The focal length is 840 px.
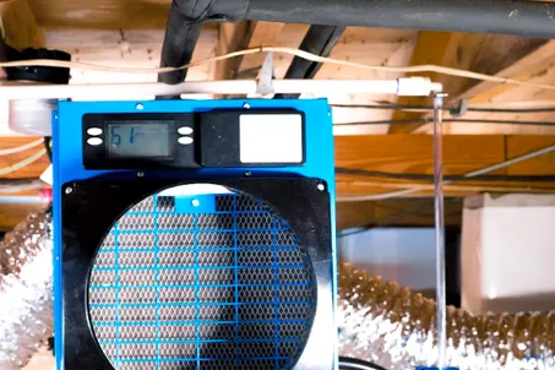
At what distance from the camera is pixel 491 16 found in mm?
1180

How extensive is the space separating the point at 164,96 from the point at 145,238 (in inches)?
10.5

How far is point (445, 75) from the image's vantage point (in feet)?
7.06

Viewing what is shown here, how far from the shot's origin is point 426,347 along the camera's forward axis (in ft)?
5.18

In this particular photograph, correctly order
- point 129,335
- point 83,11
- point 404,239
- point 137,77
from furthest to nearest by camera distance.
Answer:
point 404,239, point 137,77, point 83,11, point 129,335

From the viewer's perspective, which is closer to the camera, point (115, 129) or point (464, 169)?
point (115, 129)

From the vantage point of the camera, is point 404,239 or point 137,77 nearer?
point 137,77

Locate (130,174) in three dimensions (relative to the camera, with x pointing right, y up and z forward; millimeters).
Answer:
(-187, 13, 1057)

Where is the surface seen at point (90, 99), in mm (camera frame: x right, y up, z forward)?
(-253, 114, 1128)

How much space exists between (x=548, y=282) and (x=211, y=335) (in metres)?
1.29

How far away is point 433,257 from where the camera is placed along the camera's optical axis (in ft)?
10.6

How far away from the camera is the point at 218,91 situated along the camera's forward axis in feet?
4.06

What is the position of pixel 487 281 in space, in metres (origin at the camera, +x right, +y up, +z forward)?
(0.51, -0.24, 2.10)

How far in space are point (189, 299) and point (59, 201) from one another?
0.20 metres

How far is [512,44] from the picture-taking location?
175 centimetres

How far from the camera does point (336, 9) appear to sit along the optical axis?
1.15 m

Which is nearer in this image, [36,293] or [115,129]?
[115,129]

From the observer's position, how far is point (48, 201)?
201cm

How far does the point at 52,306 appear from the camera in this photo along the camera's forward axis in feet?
4.99

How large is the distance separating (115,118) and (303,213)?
0.27 metres

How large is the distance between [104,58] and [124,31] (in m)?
0.17

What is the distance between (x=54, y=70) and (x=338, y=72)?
0.86m

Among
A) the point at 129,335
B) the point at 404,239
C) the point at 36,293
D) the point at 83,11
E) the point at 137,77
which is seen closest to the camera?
the point at 129,335
